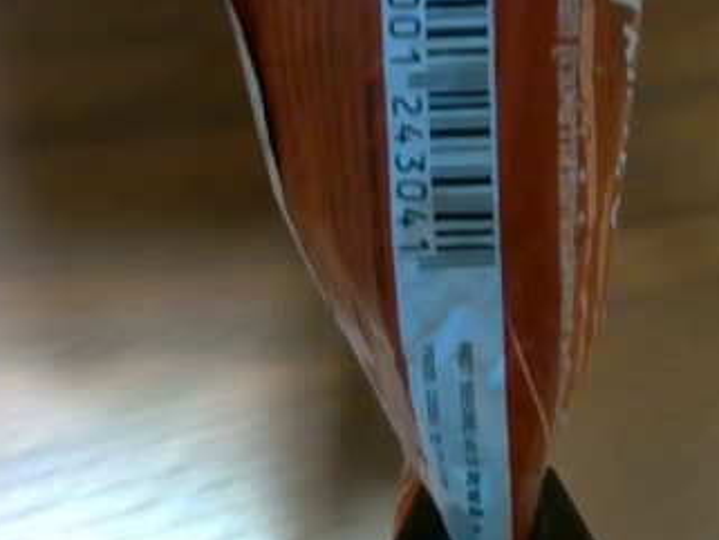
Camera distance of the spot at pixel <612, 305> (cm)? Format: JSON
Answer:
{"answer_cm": 16.7}
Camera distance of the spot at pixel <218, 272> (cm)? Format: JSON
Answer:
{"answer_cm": 14.1}
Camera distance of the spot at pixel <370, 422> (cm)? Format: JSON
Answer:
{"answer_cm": 15.4}
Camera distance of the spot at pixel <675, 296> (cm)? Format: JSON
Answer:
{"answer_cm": 17.3}
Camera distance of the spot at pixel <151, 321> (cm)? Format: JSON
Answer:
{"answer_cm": 13.9}
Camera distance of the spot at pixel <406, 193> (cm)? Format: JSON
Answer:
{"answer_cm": 6.5}
